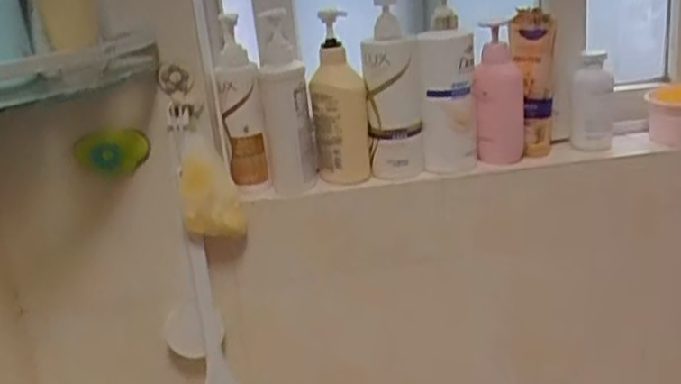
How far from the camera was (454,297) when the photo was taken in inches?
44.46

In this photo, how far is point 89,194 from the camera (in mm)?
896

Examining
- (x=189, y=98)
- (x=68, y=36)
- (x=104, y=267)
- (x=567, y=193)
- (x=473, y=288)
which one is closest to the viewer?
(x=68, y=36)

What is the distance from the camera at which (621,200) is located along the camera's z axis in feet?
3.377

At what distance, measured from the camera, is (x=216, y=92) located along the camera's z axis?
0.886 meters

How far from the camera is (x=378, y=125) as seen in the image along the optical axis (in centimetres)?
89.7

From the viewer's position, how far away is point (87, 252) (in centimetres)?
92.3

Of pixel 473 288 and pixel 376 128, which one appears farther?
pixel 473 288

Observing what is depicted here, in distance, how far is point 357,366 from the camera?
114.8cm

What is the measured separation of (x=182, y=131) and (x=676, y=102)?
60.6 centimetres

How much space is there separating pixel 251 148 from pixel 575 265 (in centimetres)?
58.6

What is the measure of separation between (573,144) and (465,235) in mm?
196

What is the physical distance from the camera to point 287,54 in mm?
879

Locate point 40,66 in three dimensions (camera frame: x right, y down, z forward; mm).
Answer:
(-312, -131, 741)

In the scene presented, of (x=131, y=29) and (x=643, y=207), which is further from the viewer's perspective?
(x=643, y=207)

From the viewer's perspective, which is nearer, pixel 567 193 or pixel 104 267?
pixel 104 267

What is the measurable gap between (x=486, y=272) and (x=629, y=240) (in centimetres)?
22.6

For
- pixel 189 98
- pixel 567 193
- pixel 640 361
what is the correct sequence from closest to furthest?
1. pixel 189 98
2. pixel 567 193
3. pixel 640 361

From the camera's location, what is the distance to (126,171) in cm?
87.5

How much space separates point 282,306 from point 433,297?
0.241 metres

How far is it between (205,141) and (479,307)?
55.5cm

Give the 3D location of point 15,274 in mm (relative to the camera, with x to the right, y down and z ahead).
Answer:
(-424, 108, 930)

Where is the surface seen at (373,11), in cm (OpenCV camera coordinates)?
(3.6, -19.5, 76.9)
